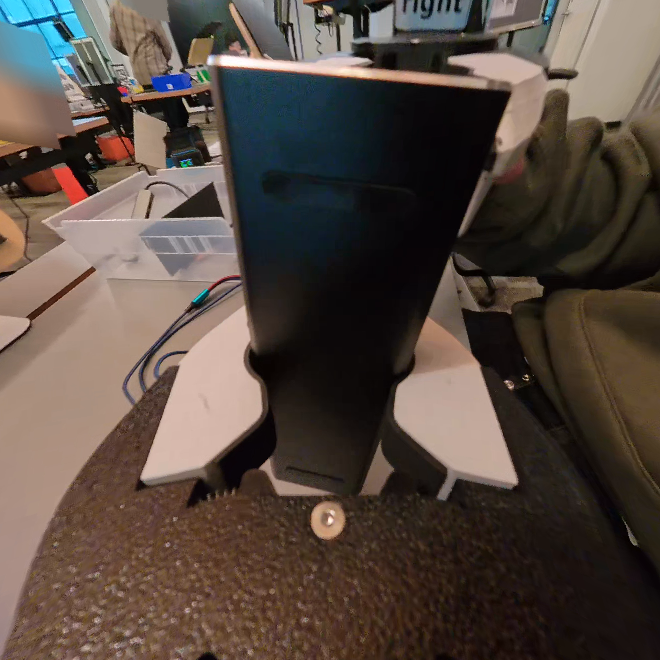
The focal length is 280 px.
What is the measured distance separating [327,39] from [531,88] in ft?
18.053

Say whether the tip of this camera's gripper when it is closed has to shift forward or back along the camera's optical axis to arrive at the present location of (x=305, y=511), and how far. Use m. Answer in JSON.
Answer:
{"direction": "back", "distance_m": 0.093}

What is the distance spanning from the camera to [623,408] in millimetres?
175

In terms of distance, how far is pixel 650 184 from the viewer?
0.712ft

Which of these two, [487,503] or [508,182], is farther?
[508,182]

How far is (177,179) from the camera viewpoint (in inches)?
20.17

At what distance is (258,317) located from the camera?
0.078 meters

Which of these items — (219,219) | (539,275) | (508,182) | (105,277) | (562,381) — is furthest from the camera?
(105,277)

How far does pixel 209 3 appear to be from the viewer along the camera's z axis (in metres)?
4.587

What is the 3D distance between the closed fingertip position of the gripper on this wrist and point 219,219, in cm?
24.8

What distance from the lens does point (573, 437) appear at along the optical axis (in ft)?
0.713

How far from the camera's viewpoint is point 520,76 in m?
0.082

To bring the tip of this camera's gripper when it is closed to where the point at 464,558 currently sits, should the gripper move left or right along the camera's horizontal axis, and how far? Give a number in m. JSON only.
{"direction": "right", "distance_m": 0.022}

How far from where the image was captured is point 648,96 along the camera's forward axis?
8.172 feet

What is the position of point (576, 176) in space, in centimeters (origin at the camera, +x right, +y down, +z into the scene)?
(18.7, -11.7, 21.1)

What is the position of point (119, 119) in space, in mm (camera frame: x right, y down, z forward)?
(-2184, -2184, 2868)

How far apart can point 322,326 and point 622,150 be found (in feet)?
0.991

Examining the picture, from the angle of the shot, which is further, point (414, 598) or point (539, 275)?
point (539, 275)

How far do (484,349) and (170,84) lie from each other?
3.625 m

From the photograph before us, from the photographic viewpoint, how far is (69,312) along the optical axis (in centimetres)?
40.0

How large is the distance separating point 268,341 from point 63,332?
44.5cm

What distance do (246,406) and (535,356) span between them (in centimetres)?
28.5

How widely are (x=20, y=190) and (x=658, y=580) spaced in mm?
5710

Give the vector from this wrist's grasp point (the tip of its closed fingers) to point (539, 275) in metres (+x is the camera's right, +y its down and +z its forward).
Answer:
(0.210, -0.044, 0.134)

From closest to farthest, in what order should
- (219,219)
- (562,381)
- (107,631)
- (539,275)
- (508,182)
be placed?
(107,631) → (508,182) → (562,381) → (539,275) → (219,219)

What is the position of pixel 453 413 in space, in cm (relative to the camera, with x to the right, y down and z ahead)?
(3.3, 2.2, 7.4)

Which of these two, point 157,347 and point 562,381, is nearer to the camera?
point 562,381
